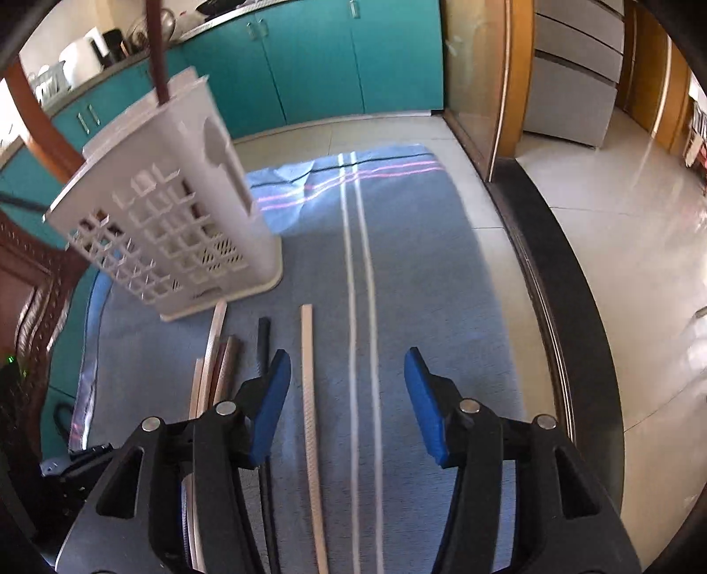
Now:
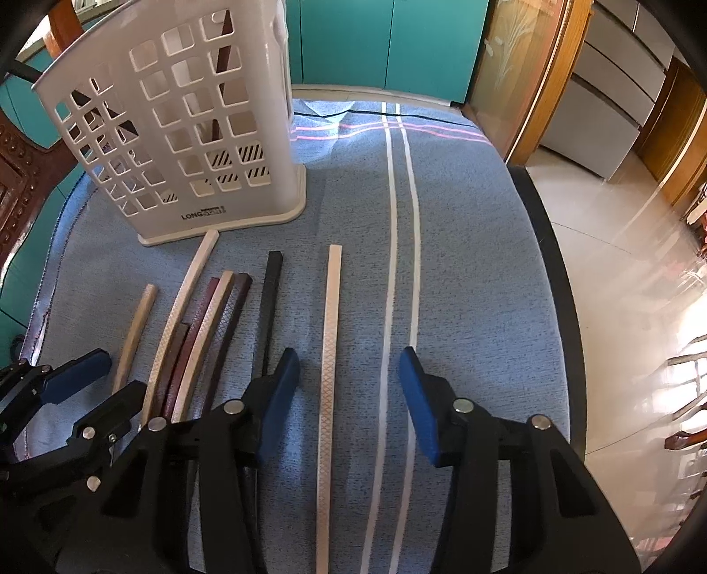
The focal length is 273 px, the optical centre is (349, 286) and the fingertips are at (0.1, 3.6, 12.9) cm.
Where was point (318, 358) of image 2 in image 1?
[300, 395]
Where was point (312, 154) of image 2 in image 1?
[285, 222]
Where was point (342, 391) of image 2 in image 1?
[322, 418]
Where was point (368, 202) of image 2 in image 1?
[330, 261]
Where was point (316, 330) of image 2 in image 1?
[297, 374]
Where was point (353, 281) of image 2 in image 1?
[323, 331]
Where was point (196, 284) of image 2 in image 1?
[211, 349]
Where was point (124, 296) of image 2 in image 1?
[157, 364]
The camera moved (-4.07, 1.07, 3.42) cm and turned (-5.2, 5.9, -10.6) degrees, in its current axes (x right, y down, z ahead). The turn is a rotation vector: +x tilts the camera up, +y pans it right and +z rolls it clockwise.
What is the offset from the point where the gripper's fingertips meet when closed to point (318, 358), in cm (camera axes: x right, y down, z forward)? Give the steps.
In image 1: (300, 395)
Lens distortion: small
With the camera's turn undone = (300, 395) rotated by (5.2, -5.9, 10.6) degrees = (255, 357)
Parallax in x = 255 - 318 = -63 px
Pixels from centre = 255 - 349 = -94 px
Depth = (focal length * move right - pixels from centre * move ahead) / parallax = (273 * (-4.07) - (-94) * 3.42) / (-63) = (-1111.11 - (-321.48)) / (-63) = -789.63 / (-63) = 12.5 cm
Right of the camera = (x - centre x) * depth / focal length = (318 - 349) * 12.5 / 273 = -1.4 cm
Down from the camera = (y - centre y) * depth / focal length = (358 - 286) * 12.5 / 273 = 3.3 cm
From the fingertips = (right, down, depth) - fingertips = (-1.4, 3.3, 12.5) - (0.1, 3.6, 12.9) = (-1.5, -0.3, -0.4) cm
Between the fingers? yes
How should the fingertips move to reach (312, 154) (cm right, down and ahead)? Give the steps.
In image 1: (285, 222)
Lens distortion: small
With the camera's turn undone = (285, 222) rotated by (5.2, -5.9, 10.6) degrees = (269, 179)
Parallax in x = 269 - 312 = -43 px
Pixels from centre = 269 - 349 = -80 px
Depth = (focal length * move right - pixels from centre * move ahead) / parallax = (273 * (-4.07) - (-80) * 3.42) / (-43) = (-1111.11 - (-273.6)) / (-43) = -837.51 / (-43) = 19.5 cm
Right of the camera: about -2.9 cm
Down from the camera: about -10.5 cm
From the fingertips = (right, down, depth) - fingertips = (-2.9, -10.5, 19.5) - (0.1, 3.6, 12.9) = (-3.0, -14.1, 6.6) cm
Between the fingers? no
